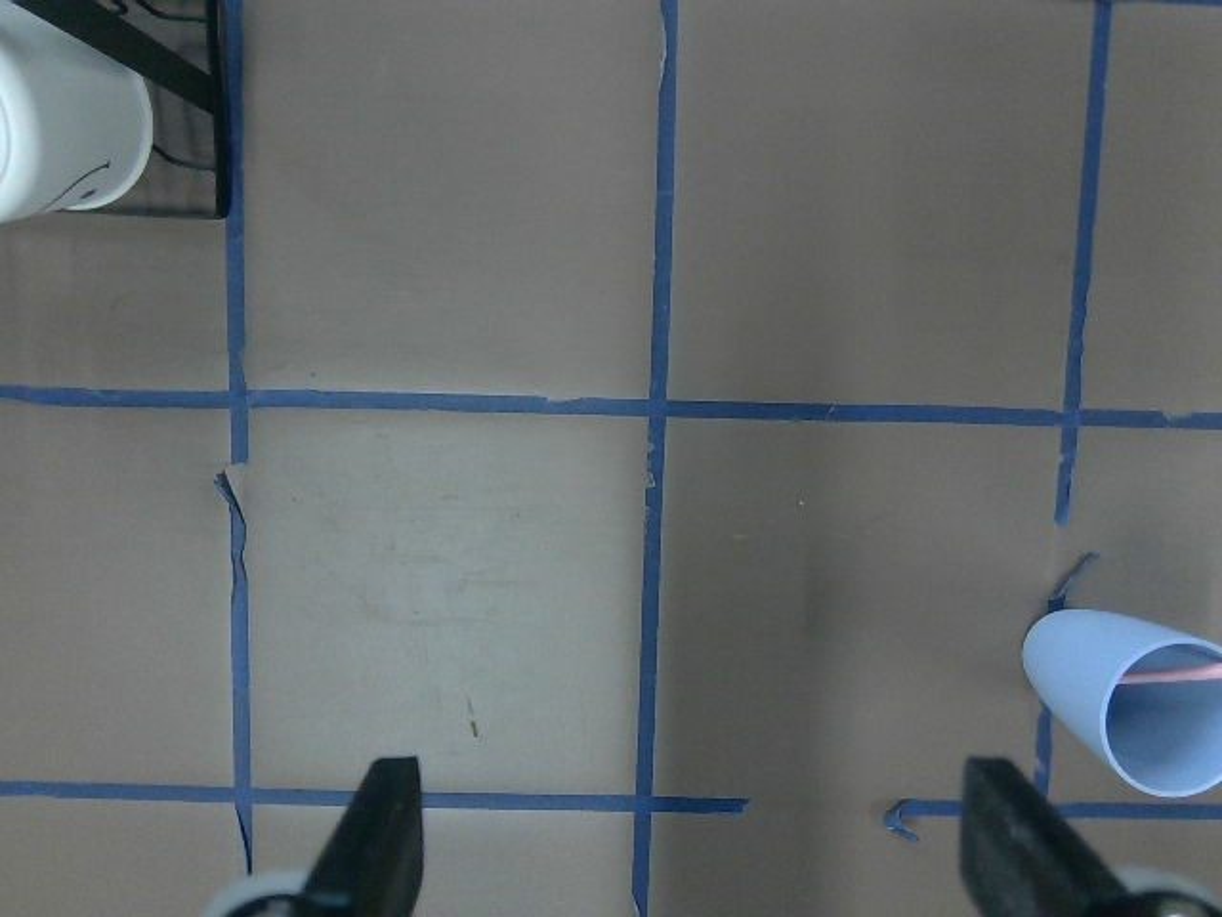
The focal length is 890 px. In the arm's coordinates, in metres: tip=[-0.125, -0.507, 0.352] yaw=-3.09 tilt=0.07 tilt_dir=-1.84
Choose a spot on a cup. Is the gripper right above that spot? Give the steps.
Cup: at (1131, 702)
Spot straight below the gripper: (630, 528)
Error right in the image ~ 0.280 m
Error up in the image ~ -0.101 m
Image right, in the arm's axes = (cos(yaw), sin(yaw)) = (cos(-3.09), sin(-3.09)) = (-0.999, -0.052)
Image up, in the arm's axes = (-sin(yaw), cos(yaw)) = (0.052, -0.999)
Move = error right * image right + error up * image up = 0.280 * (-0.999, -0.052) + (-0.101) * (0.052, -0.999) = (-0.285, 0.086) m
Goal = tip + move = (-0.125, -0.507) + (-0.285, 0.086) = (-0.410, -0.421) m
Distance to move = sqrt((-0.285)**2 + 0.086**2) = 0.298 m
Lined up (within 0.02 m)? 0.298 >= 0.02, so no
